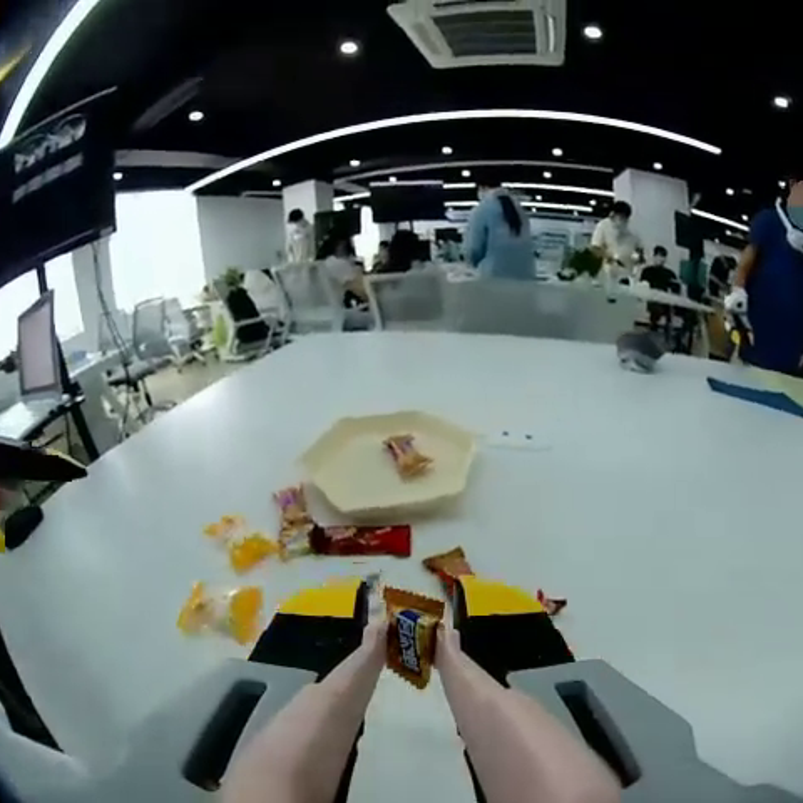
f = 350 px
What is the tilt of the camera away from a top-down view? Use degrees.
66 deg
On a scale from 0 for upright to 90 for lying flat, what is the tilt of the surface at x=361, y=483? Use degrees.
89 deg
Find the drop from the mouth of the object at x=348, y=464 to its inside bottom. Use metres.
0.028 m
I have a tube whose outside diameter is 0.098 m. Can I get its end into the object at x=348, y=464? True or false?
True
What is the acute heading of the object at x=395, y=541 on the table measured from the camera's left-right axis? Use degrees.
2 deg
